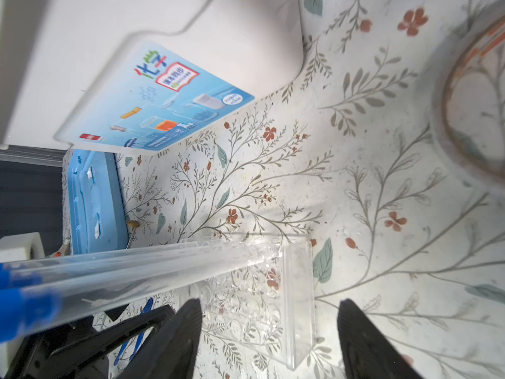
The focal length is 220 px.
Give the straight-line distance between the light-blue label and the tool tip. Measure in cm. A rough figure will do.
17 cm
